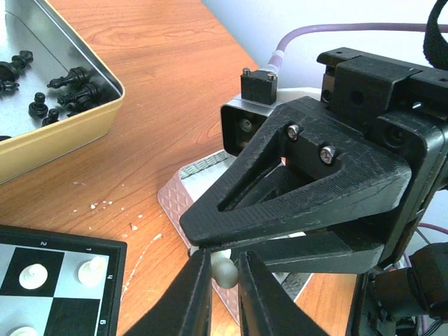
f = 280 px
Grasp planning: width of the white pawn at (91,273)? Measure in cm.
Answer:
1.8
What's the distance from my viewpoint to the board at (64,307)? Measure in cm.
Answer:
19.0
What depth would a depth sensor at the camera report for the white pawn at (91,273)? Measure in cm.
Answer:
20.7
